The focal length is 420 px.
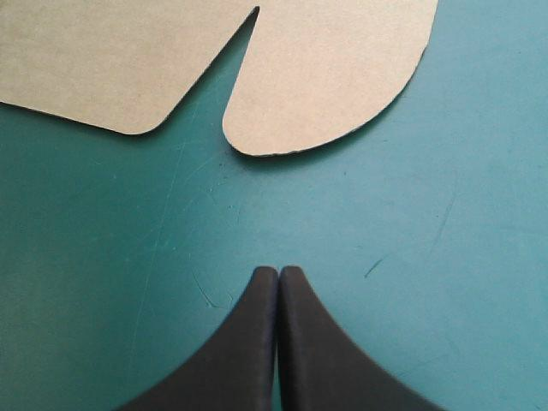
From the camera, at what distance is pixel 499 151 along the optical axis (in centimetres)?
21.6

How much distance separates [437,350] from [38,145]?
229 millimetres

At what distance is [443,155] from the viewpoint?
217 millimetres

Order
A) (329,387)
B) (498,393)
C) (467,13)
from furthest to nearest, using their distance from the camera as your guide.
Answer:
(467,13)
(498,393)
(329,387)

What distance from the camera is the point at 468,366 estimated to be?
7.24 inches

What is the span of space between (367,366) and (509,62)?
0.219m

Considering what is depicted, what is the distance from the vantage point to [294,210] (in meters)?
0.214

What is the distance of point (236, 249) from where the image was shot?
21.0 centimetres

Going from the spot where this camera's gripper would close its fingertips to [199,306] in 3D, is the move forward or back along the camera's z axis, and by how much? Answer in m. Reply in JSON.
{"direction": "forward", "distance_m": 0.080}

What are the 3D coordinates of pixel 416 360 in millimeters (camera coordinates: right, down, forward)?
(63, 76, 186)

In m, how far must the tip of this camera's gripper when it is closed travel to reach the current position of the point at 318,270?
0.084

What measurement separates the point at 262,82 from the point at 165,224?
0.094 metres

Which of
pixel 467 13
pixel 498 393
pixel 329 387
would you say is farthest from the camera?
pixel 467 13

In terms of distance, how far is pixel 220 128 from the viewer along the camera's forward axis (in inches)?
9.17

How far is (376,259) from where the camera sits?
0.665 feet

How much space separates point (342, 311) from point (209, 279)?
0.214 ft

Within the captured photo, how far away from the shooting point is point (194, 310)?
0.661 ft

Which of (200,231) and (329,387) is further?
(200,231)

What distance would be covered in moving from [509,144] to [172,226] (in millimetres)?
177

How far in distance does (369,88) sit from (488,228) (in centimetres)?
9.3

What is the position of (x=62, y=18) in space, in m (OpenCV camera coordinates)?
(-0.130, -0.103, 0.263)

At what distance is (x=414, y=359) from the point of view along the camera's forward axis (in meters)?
0.186

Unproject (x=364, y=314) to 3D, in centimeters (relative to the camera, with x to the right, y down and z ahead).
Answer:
(4.2, 5.9, 19.5)

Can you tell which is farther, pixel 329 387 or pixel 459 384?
pixel 459 384

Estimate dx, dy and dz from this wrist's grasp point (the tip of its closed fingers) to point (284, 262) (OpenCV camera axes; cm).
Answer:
(0.4, 0.5, 8.3)

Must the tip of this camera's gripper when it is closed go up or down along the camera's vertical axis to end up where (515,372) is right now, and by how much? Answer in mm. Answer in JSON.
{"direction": "down", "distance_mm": 48}
